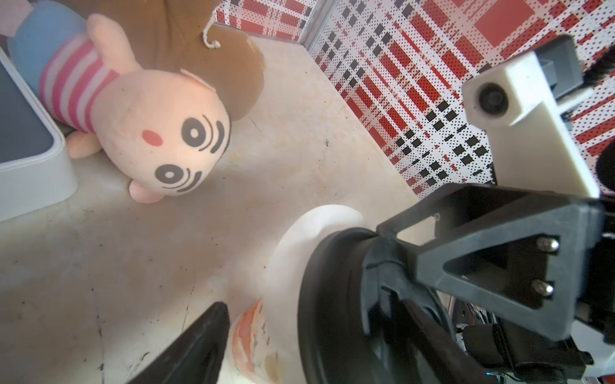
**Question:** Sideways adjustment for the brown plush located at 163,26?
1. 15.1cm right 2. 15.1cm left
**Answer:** 2

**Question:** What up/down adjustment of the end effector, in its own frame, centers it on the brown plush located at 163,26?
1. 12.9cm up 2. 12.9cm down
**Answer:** 1

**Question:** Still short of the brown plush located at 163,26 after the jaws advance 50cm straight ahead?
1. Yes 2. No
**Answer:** 2

